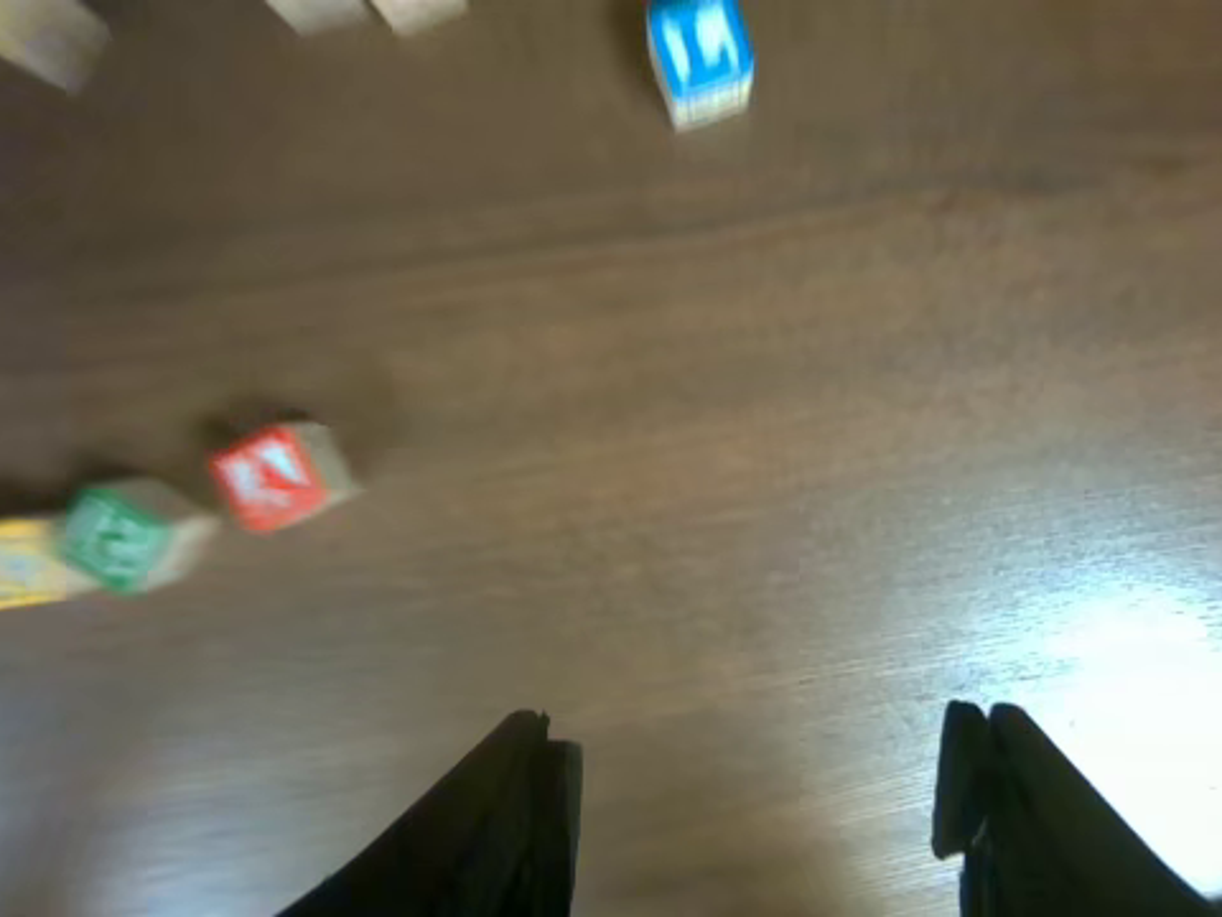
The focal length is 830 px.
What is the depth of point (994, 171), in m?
0.327
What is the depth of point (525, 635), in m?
0.334
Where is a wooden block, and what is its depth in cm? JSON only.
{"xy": [138, 531], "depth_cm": 29.5}
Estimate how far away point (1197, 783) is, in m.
0.351
